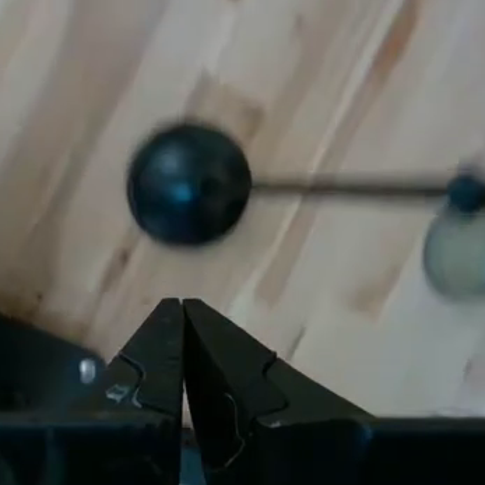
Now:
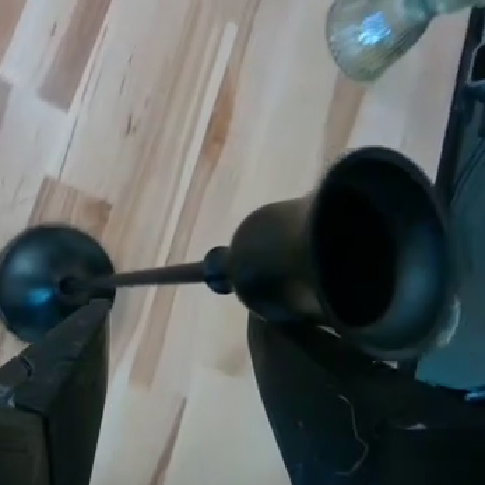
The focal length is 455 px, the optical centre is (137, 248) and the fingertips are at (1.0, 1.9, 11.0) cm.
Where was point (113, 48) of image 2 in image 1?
out of view
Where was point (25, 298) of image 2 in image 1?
[166, 194]
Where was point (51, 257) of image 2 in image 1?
[194, 156]
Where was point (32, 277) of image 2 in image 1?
[175, 173]
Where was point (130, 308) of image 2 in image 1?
[266, 223]
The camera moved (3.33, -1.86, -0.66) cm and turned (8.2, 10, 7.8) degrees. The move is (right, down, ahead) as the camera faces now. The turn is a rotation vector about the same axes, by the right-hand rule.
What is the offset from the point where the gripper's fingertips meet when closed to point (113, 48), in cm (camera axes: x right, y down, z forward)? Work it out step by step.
In image 1: out of view, so can't triangulate
Estimated depth ≈ 28.1 cm
Right of the camera ≈ -1.4 cm
Down from the camera ≈ -12.5 cm
From the fingertips = (right, down, depth) - fingertips = (-1.4, -12.5, 28.1) - (1.0, 1.9, 11.0) = (-2.4, -14.4, 17.1) cm
Between the fingers? no
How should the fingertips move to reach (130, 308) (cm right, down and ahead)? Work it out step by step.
In image 1: (266, 223)
Lens distortion: small
Corrected for the turn = (266, 223) rotated by (-8.2, -10, -7.8) degrees = (184, 277)
Disparity in x = 184 - 130 = 54 px
Pixels from centre = 184 - 137 = 47 px
Depth = (focal length · move right - pixels from centre · move ahead) / disparity = (455 · 3.33 - 47 · (-0.66)) / 54 = (1515.15 - (-31.02)) / 54 = 1546.17 / 54 = 28.6 cm
Right of the camera = (x - centre x) · depth / focal length = (130 - 137) · 28.6 / 455 = -0.4 cm
Down from the camera = (y - centre y) · depth / focal length = (308 - 248) · 28.6 / 455 = 3.8 cm
From the fingertips = (right, down, depth) - fingertips = (-0.4, 3.8, 28.6) - (1.0, 1.9, 11.0) = (-1.4, 1.9, 17.6) cm
Between the fingers? no
